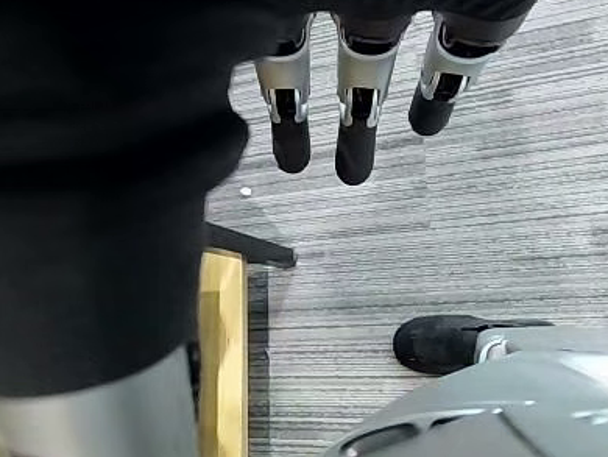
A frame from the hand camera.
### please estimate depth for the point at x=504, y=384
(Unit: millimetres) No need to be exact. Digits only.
139

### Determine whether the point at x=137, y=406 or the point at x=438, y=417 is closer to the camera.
point at x=137, y=406

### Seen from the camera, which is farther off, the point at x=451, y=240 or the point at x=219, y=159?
point at x=451, y=240

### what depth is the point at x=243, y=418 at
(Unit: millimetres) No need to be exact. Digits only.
524

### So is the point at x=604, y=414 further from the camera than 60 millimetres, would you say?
yes

